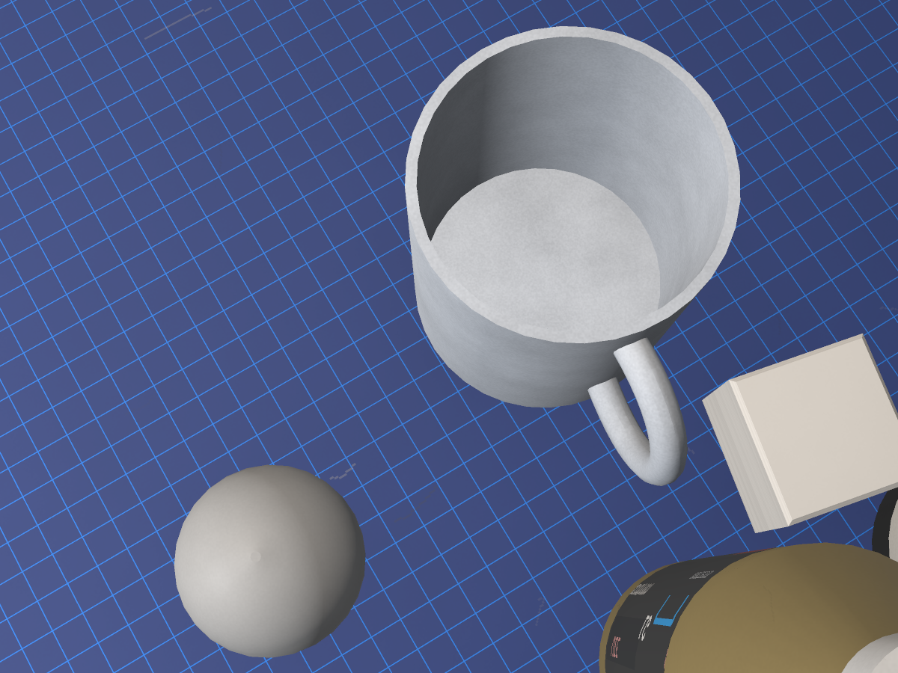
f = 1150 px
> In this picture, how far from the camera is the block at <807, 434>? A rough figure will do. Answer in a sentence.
The camera sees the block at <807, 434> at a depth of 0.34 m.
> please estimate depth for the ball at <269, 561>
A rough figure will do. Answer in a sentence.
In this image, the depth of the ball at <269, 561> is roughly 0.32 m.
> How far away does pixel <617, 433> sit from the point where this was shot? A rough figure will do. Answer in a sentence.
The estimated depth of pixel <617, 433> from the camera is 0.35 m.
